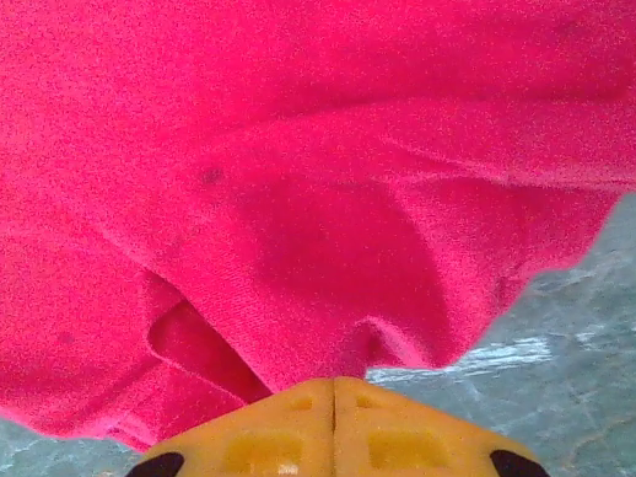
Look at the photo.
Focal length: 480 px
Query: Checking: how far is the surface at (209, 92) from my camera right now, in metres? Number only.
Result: 0.154
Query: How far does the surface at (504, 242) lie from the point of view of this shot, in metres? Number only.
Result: 0.123
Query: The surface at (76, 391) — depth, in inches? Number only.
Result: 7.7
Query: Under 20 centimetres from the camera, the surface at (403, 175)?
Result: Yes.
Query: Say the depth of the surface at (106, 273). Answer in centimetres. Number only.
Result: 18.4
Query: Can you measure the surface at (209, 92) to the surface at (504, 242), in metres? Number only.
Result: 0.101
